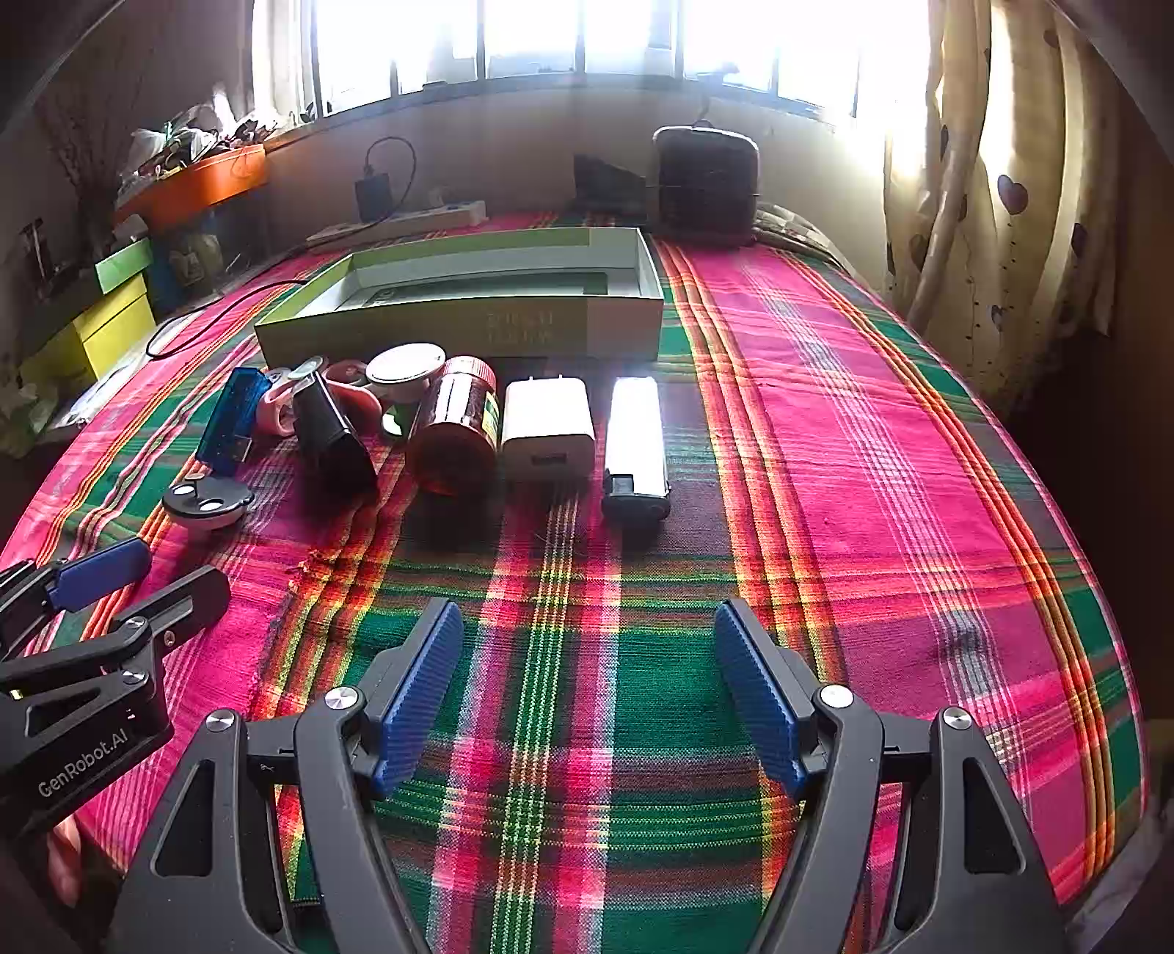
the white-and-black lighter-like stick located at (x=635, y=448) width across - 2.2 centimeters
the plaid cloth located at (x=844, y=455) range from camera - 17.7 centimeters
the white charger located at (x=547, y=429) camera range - 15.4 centimeters
